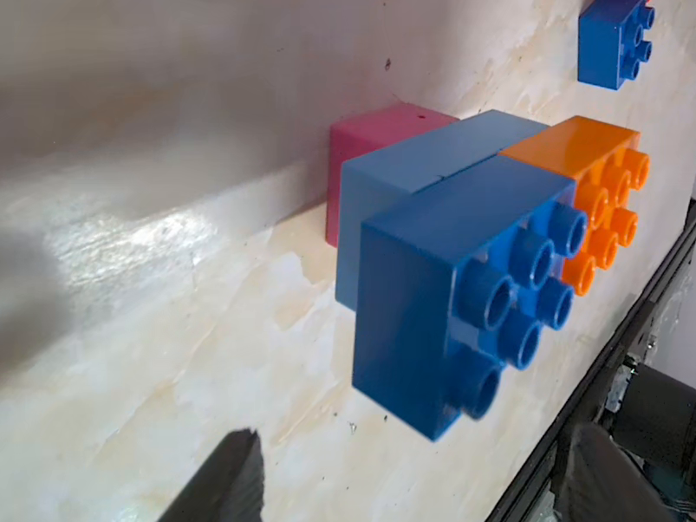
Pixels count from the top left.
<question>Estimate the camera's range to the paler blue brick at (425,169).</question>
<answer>The paler blue brick at (425,169) is at a depth of 11.8 cm.</answer>
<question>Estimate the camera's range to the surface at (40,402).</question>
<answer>The surface at (40,402) is at a depth of 11.2 cm.</answer>
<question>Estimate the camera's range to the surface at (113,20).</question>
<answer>The surface at (113,20) is at a depth of 9.2 cm.</answer>
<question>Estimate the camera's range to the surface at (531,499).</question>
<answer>The surface at (531,499) is at a depth of 39.9 cm.</answer>
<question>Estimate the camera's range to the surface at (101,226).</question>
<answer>The surface at (101,226) is at a depth of 10.6 cm.</answer>
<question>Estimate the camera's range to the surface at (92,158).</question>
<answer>The surface at (92,158) is at a depth of 10.0 cm.</answer>
